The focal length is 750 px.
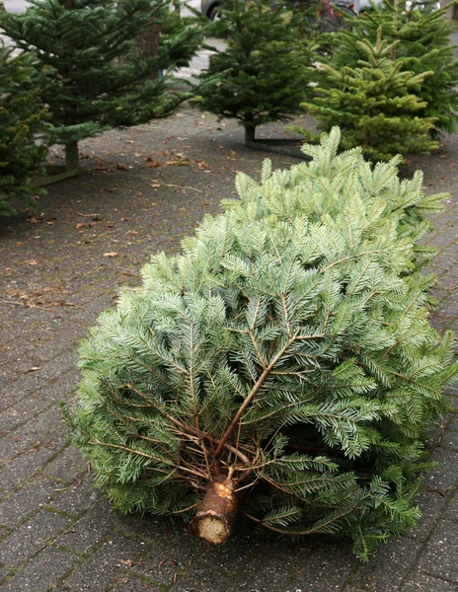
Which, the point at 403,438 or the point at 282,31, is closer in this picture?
the point at 403,438

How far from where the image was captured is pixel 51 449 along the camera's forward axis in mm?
3951

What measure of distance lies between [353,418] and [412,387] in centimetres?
45

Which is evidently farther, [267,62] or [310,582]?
[267,62]

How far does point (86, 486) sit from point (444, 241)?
4.77 meters

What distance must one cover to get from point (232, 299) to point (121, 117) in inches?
210

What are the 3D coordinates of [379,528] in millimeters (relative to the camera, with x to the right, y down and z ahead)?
(626, 967, 3123)

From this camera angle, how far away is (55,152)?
33.5 ft

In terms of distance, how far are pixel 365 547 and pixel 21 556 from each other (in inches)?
56.7

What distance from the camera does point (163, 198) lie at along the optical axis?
838 centimetres

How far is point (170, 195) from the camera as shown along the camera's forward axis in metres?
8.48

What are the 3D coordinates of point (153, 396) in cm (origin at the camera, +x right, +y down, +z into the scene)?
(-32, 42, 315)

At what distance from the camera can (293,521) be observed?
3.20 m

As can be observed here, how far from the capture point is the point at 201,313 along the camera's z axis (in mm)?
3184

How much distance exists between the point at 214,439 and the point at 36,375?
6.38 feet

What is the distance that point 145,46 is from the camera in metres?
11.7

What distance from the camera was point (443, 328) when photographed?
17.4 feet

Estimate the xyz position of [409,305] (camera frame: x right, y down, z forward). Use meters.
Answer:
(0.83, 0.04, 3.46)

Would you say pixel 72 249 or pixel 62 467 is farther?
pixel 72 249

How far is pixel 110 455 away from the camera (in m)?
3.21

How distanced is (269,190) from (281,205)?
0.29 m

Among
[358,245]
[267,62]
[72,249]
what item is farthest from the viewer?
[267,62]

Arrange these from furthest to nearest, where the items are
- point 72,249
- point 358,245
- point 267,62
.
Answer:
point 267,62 > point 72,249 > point 358,245
